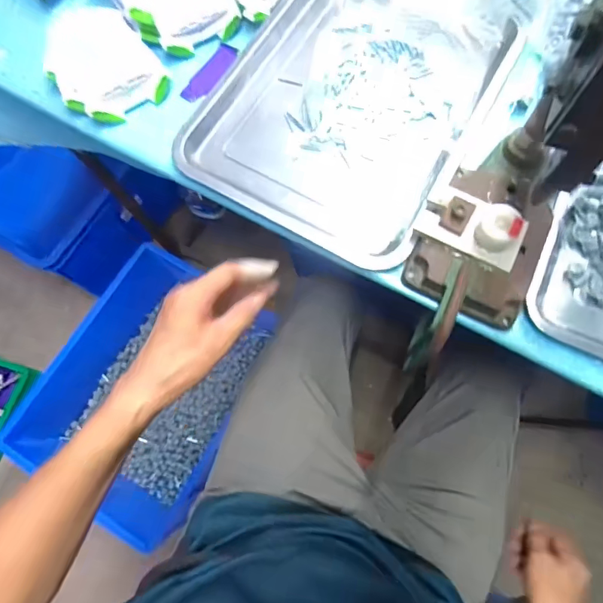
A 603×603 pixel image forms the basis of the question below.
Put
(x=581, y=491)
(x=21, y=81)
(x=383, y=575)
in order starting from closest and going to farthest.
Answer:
(x=383, y=575) < (x=21, y=81) < (x=581, y=491)

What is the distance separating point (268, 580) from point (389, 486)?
0.799 feet

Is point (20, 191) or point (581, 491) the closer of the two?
point (581, 491)

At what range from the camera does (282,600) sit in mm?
315

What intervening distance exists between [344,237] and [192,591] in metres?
0.336

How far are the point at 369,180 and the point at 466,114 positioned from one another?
13.5cm

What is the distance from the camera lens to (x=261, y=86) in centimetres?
51.6

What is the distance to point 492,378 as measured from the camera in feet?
1.920

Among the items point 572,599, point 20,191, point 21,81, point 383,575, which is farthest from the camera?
point 20,191

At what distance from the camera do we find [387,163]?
18.85 inches

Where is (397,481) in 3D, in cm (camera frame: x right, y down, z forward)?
(12.0, 22.4, 54.3)

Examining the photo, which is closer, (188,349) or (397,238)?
(188,349)

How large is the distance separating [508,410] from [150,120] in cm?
59.0

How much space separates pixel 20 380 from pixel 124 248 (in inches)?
15.92

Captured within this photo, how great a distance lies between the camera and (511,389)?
23.23 inches

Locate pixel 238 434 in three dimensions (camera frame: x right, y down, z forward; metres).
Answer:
(-0.080, 0.169, 0.570)

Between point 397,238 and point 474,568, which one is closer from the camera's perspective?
point 397,238

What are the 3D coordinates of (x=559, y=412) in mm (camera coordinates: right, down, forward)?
(614, 262, 1011)

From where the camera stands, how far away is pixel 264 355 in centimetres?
61.9

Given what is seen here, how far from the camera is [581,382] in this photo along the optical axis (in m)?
0.400

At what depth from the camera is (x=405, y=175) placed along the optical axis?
47.2cm

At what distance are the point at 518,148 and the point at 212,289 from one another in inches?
13.03

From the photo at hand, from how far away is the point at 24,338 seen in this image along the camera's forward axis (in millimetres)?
1209
